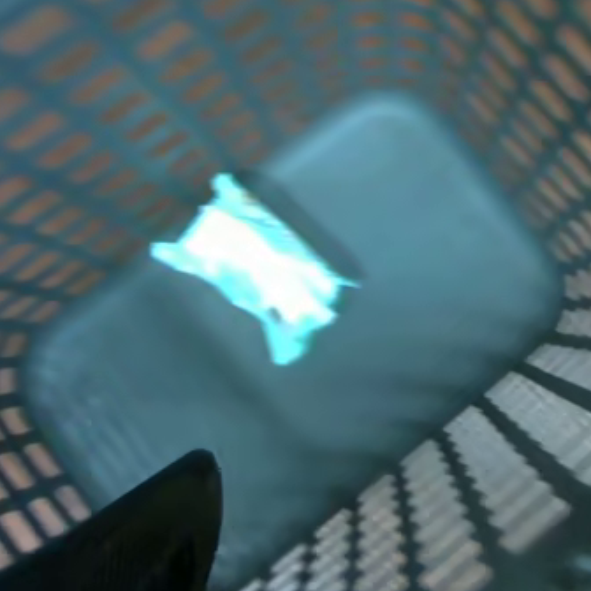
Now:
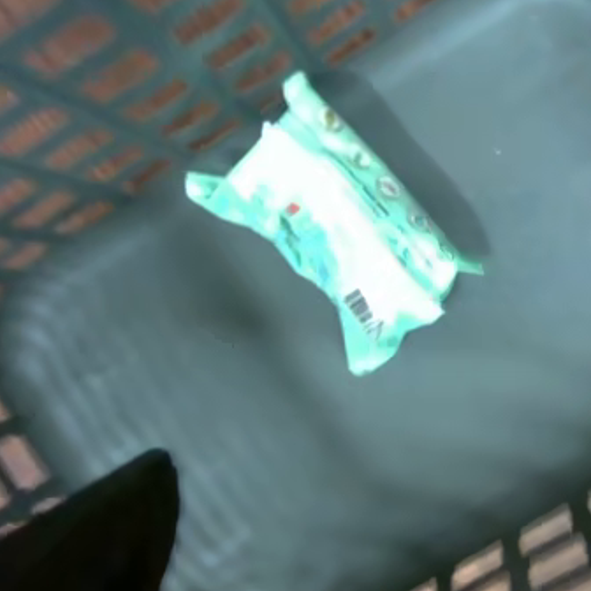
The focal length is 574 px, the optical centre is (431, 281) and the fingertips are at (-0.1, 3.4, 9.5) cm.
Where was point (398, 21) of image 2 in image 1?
[285, 137]
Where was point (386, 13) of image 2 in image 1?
[277, 132]
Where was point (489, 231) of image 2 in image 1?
[362, 262]
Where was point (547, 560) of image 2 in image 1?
[420, 480]
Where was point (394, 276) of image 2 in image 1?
[297, 292]
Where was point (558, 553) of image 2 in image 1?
[424, 468]
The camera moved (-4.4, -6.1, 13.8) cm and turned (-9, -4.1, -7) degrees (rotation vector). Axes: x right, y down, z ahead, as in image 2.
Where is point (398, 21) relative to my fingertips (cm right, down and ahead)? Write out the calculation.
In image 1: (285, 137)
Lens distortion: small
With the camera's turn undone = (285, 137) rotated by (9, 4.1, 7) degrees = (346, 24)
Parallax in x = 346 − 398 = -52 px
Pixels from centre = 346 − 431 = -85 px
Depth = (focal length × move right − pixels from centre × move ahead) ÷ parallax = (574 × (-4.4) − (-85) × 13.8) ÷ (-52) = (-2525.6 − (-1173)) ÷ (-52) = -1352.6 ÷ (-52) = 26.0 cm
Right of the camera = (x − centre x) × depth ÷ focal length = (398 − 431) × 26.0 ÷ 574 = -1.5 cm
Down from the camera = (y − centre y) × depth ÷ focal length = (21 − 281) × 26.0 ÷ 574 = -11.8 cm
From the fingertips = (right, down, depth) − fingertips = (-1.5, -11.8, 26.0) − (-0.1, 3.4, 9.5) = (-1.4, -15.2, 16.5) cm
Would closing now pinch that exact spot? no
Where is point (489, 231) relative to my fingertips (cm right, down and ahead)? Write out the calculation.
In image 1: (362, 262)
Lens distortion: small
With the camera's turn undone = (362, 262) rotated by (9, 4.1, 7) degrees = (411, 165)
Parallax in x = 411 − 489 = -78 px
Pixels from centre = 411 − 431 = -20 px
Depth = (focal length × move right − pixels from centre × move ahead) ÷ parallax = (574 × (-4.4) − (-20) × 13.8) ÷ (-78) = (-2525.6 − (-276)) ÷ (-78) = -2249.6 ÷ (-78) = 28.8 cm
Right of the camera = (x − centre x) × depth ÷ focal length = (489 − 431) × 28.8 ÷ 574 = 2.9 cm
Down from the camera = (y − centre y) × depth ÷ focal length = (231 − 281) × 28.8 ÷ 574 = -2.5 cm
From the fingertips = (right, down, depth) − fingertips = (2.9, -2.5, 28.8) − (-0.1, 3.4, 9.5) = (3.0, -5.9, 19.3) cm
Would closing now pinch that exact spot? no
